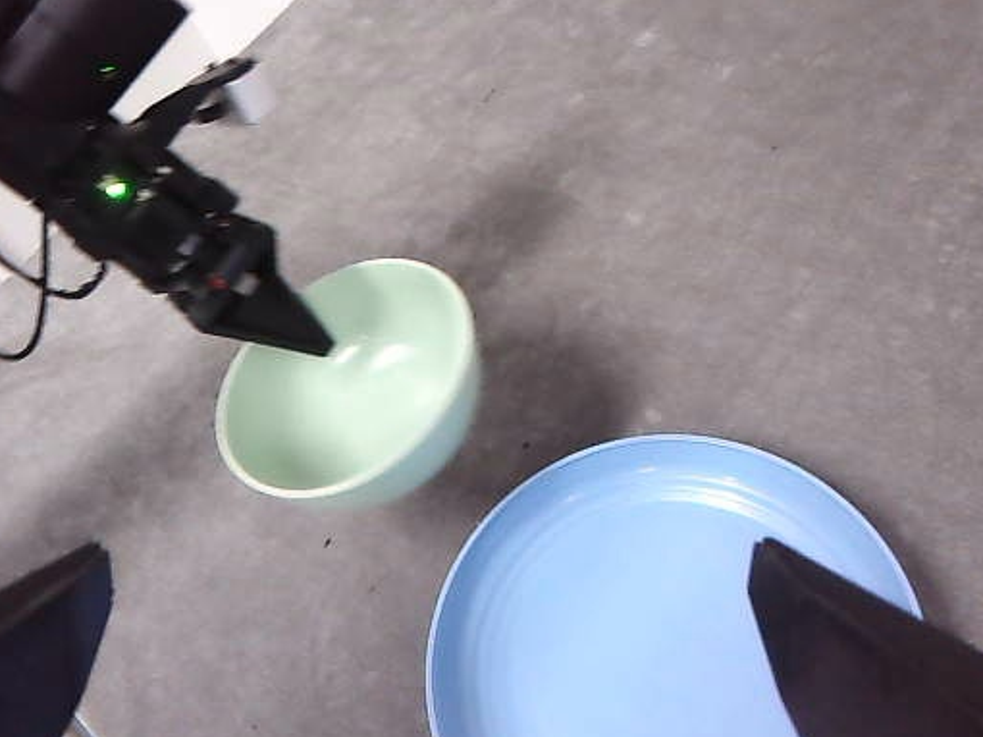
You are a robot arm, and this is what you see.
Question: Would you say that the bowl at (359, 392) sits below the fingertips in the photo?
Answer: no

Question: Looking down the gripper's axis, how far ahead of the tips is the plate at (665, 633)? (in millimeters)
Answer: 203 mm

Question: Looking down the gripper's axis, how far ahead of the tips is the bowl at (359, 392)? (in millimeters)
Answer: 312 mm

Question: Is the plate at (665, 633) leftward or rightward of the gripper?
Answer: right

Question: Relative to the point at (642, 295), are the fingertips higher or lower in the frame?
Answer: lower

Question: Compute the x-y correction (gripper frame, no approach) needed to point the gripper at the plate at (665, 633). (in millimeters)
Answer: 101 mm to the right, then 174 mm down

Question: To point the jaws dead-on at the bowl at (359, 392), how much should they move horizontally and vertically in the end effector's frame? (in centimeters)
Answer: 3.7 cm to the left, then 10.8 cm down

